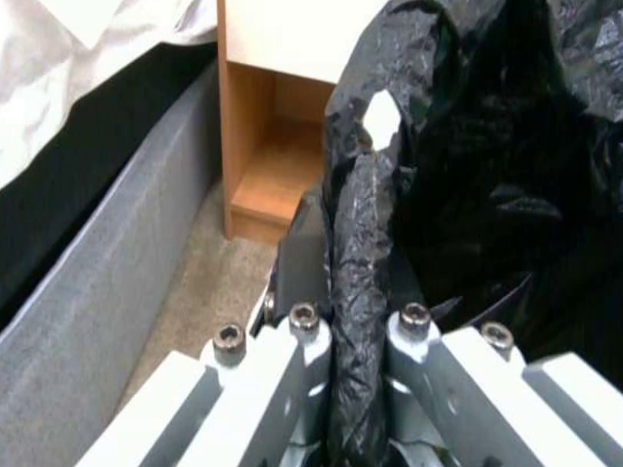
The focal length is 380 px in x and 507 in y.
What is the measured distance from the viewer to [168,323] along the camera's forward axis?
61.1 cm

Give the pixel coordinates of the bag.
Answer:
(355, 259)

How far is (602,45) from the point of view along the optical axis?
0.477ft

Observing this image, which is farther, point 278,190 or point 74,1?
point 278,190

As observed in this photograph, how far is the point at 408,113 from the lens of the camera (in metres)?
0.121

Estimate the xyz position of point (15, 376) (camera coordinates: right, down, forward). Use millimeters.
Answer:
(-275, 100, 338)

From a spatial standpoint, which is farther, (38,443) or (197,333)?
(197,333)

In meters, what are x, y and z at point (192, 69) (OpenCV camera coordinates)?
(-0.224, -0.232, 0.696)

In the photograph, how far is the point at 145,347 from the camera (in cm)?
57.7

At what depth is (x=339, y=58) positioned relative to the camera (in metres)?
0.533

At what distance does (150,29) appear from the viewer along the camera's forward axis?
1.281ft

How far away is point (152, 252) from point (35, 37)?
331 mm

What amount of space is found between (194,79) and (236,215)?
0.215 m

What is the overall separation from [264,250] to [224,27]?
322 mm

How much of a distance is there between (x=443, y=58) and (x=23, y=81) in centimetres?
28.9

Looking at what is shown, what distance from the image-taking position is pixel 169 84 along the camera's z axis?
622 mm

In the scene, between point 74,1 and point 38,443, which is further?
point 38,443

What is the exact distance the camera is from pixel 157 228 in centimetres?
57.1
